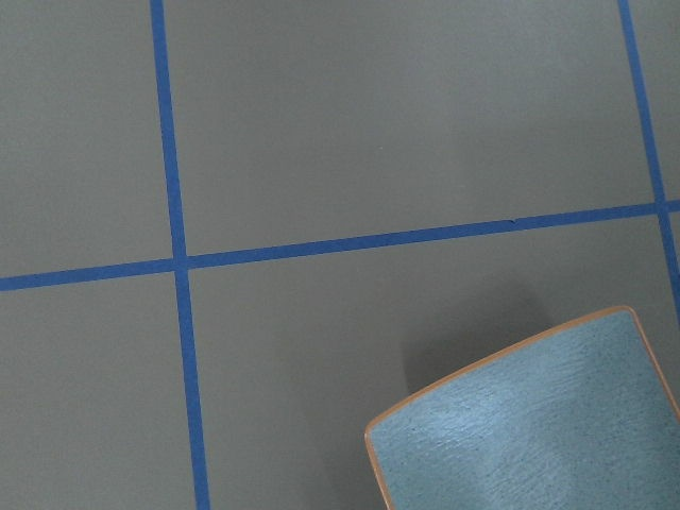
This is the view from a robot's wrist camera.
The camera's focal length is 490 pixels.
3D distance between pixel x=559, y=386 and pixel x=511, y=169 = 18 centimeters
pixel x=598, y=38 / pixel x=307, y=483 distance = 44 centimeters
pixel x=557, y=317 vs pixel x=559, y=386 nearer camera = pixel x=559, y=386
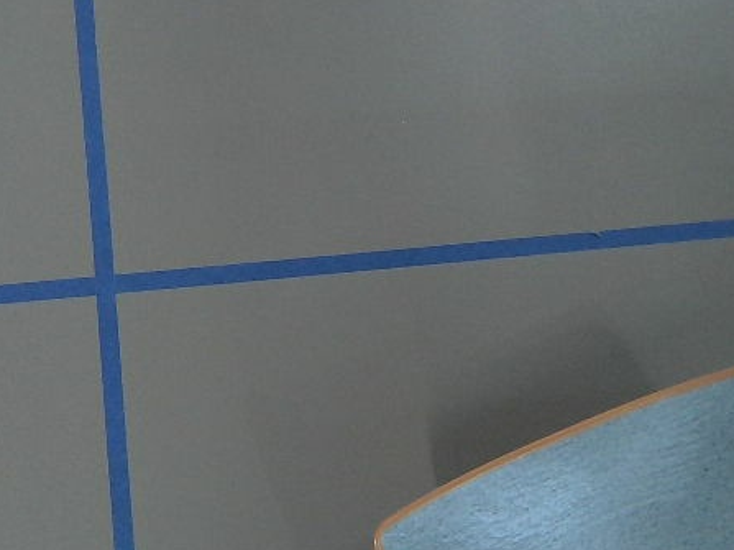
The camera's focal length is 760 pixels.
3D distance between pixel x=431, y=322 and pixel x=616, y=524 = 13 centimeters
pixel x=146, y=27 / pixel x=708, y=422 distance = 35 centimeters
